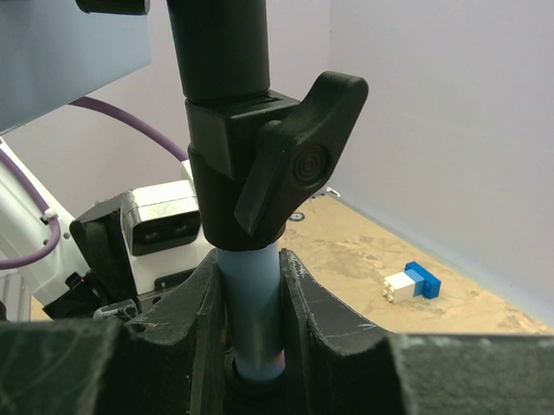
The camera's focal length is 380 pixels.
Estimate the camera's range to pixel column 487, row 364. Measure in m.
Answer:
0.033 metres.
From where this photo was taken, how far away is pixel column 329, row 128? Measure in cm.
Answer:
8.2 centimetres.
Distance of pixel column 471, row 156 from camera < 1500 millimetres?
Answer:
Yes.
